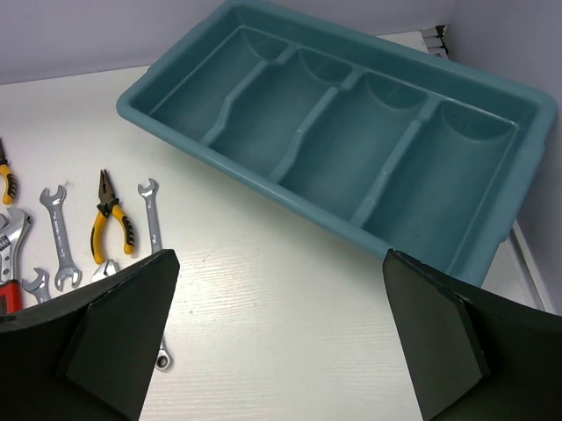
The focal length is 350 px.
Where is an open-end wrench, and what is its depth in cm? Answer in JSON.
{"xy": [38, 288], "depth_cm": 46.3}
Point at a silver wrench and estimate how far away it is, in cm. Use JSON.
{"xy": [164, 361], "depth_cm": 40.3}
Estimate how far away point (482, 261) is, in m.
0.335
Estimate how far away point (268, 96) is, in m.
0.555
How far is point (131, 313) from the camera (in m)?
0.106
